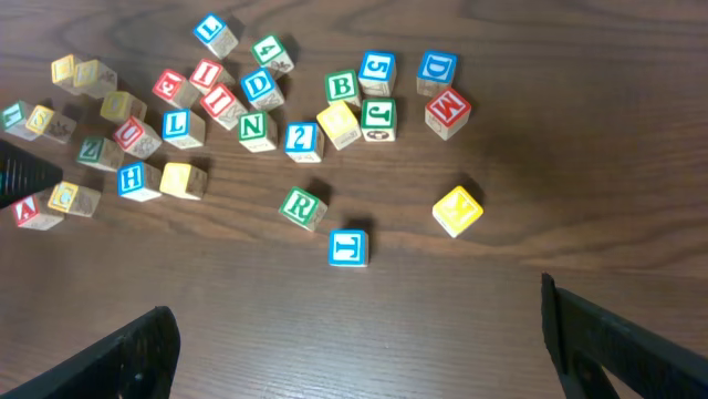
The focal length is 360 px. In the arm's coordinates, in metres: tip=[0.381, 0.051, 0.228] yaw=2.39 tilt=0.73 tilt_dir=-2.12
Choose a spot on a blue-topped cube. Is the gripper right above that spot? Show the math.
Blue-topped cube: at (347, 242)
Going straight down, the gripper lands at: (400, 311)
Gap right in the image ~ -0.041 m
Gap up in the image ~ 0.057 m
Image right, in the arm's axes = (cos(yaw), sin(yaw)) = (cos(2.39), sin(2.39)) = (-0.731, 0.683)
Image up, in the arm's axes = (-sin(yaw), cos(yaw)) = (-0.683, -0.731)
Move = gap right * image right + gap up * image up = -0.041 * (-0.731, 0.683) + 0.057 * (-0.683, -0.731) = (-0.009, -0.070) m
Target = tip + move = (0.381, 0.051) + (-0.009, -0.070) = (0.372, -0.019) m
Distance to move = sqrt((-0.009)**2 + (-0.070)**2) = 0.071 m
Lined up (within 0.02 m)? 0.071 >= 0.02, so no
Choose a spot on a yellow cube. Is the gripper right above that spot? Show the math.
Yellow cube: at (337, 121)
Going straight down, the gripper lands at: (400, 311)
Gap right in the image ~ -0.050 m
Gap up in the image ~ 0.171 m
Image right, in the arm's axes = (cos(yaw), sin(yaw)) = (cos(2.39), sin(2.39)) = (-0.731, 0.683)
Image up, in the arm's axes = (-sin(yaw), cos(yaw)) = (-0.683, -0.731)
Move = gap right * image right + gap up * image up = -0.050 * (-0.731, 0.683) + 0.171 * (-0.683, -0.731) = (-0.080, -0.159) m
Target = tip + move = (0.381, 0.051) + (-0.080, -0.159) = (0.301, -0.108) m
Distance to move = sqrt((-0.080)**2 + (-0.159)**2) = 0.178 m
Lined up (within 0.02 m)? 0.178 >= 0.02, so no
